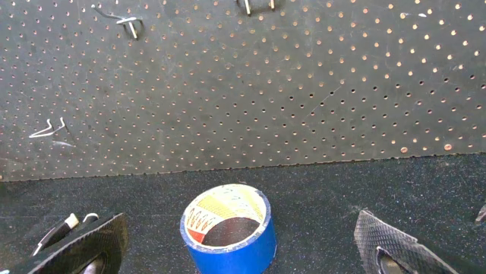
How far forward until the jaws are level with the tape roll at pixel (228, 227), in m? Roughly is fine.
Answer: 0.14m.
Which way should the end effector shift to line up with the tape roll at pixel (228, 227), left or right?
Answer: Left.
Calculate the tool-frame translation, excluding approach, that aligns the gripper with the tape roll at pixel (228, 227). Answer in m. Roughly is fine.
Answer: 0.02m left / 0.16m down.
